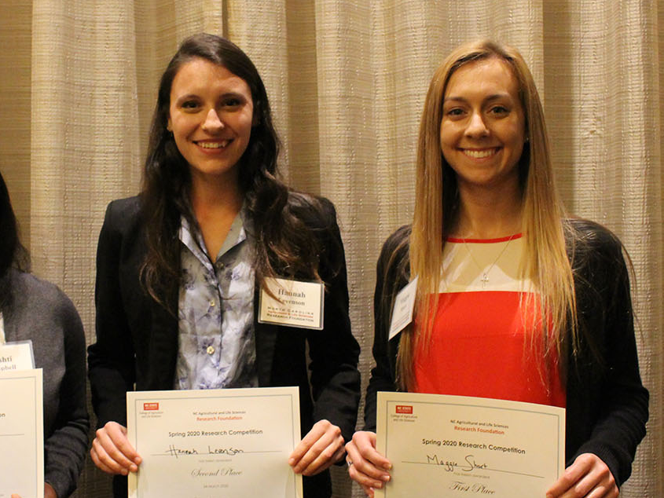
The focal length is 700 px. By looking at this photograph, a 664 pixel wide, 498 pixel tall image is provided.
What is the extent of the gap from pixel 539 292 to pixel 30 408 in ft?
3.32

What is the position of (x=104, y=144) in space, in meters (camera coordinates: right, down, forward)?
(-0.63, -0.29, 1.88)

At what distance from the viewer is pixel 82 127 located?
1.87m

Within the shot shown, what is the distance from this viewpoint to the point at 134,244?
60.3 inches

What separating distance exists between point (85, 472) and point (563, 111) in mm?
1683

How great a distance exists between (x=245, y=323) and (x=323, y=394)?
0.79ft

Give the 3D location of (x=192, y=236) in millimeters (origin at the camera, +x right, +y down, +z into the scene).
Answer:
(-312, -27, 1534)

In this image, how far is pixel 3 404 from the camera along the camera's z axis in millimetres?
1283

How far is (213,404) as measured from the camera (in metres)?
1.37

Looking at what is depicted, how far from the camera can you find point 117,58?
6.18ft

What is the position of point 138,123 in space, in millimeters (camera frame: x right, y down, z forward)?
(-555, -360, 1950)

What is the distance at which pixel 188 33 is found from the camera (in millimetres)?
1968

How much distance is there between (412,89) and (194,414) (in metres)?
1.12

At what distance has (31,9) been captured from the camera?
6.35 ft

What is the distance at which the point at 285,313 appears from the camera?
149cm

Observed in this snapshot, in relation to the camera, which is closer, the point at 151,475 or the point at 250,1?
the point at 151,475

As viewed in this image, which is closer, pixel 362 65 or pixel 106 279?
pixel 106 279

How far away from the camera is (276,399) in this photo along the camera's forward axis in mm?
1385

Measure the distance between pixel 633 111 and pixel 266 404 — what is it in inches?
51.0

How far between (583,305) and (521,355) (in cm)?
15

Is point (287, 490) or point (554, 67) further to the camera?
point (554, 67)
